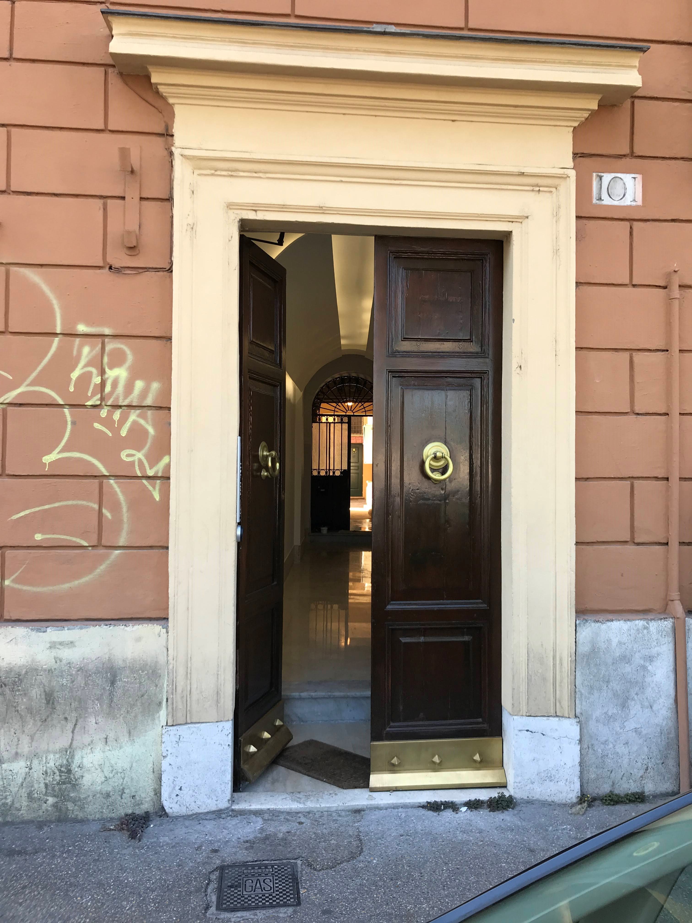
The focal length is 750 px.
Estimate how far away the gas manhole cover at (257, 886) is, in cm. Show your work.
Edges: (217, 888), (298, 883)
Actual size ≈ 30.6 cm
Size in the image = √((298 − 217)² + (888 − 883)²) = 81 px
Depth = focal length × actual size ÷ size in the image = 750 × 30.6 ÷ 81 = 283.3 cm
